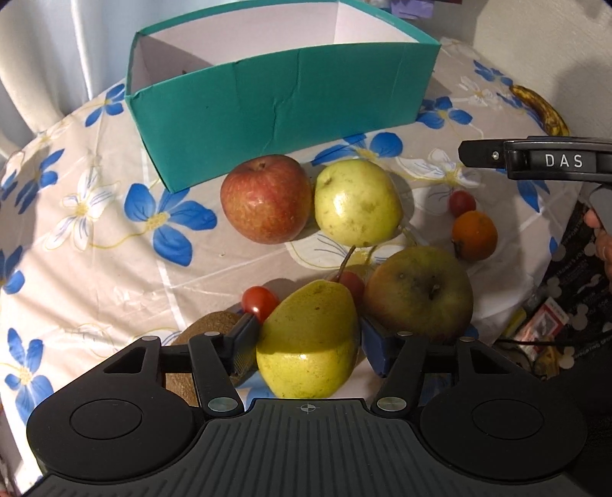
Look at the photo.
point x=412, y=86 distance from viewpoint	24.4 cm.
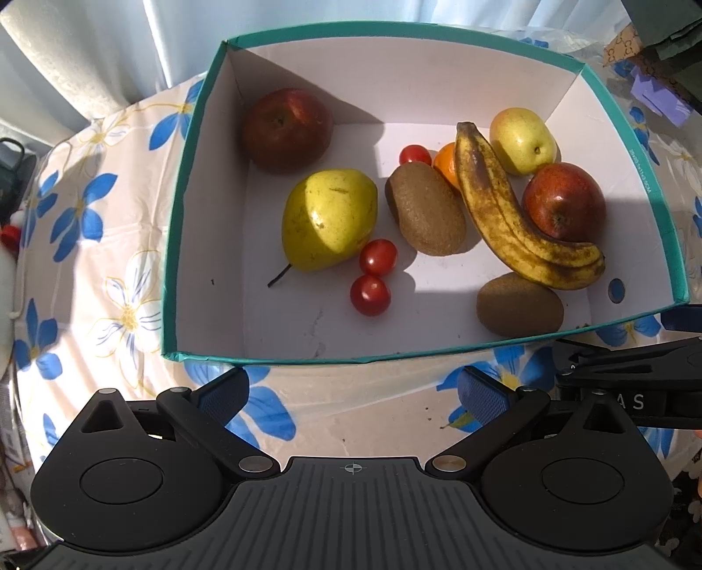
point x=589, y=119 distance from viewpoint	19.1 cm.
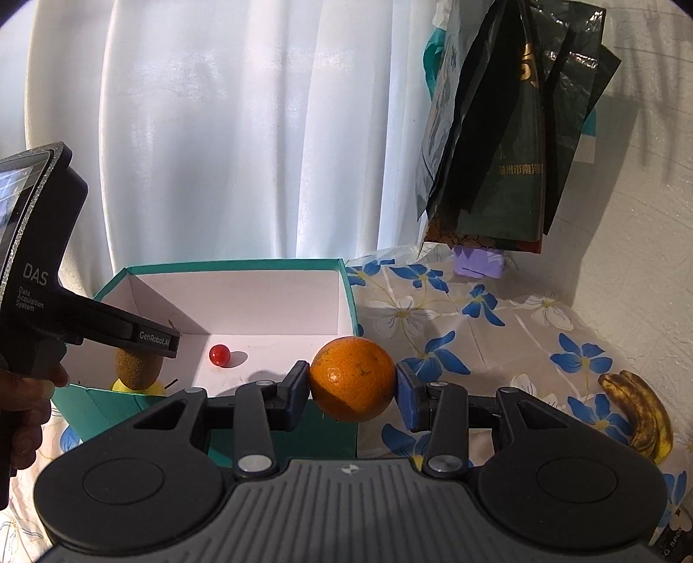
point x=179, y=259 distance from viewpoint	50.9 cm.
